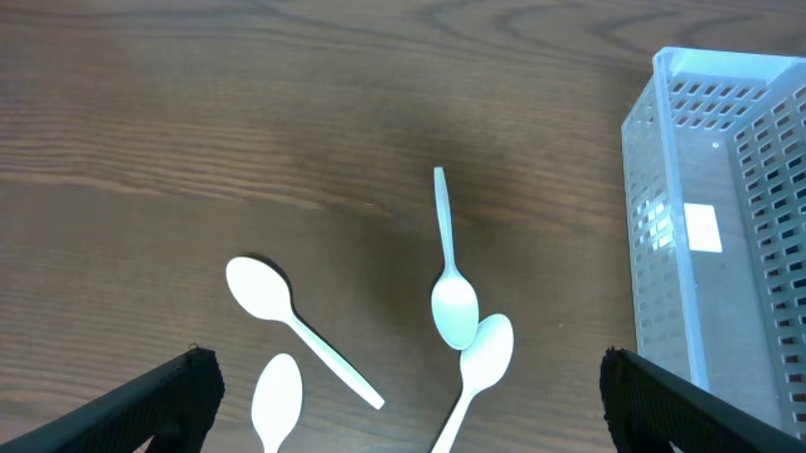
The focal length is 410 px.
* **the white spoon at <455, 302> horizontal offset from tool tip:** Right: 4 cm
* **the white spoon at <455, 302> offset from the jaw tips along pointing direction:** 20 cm
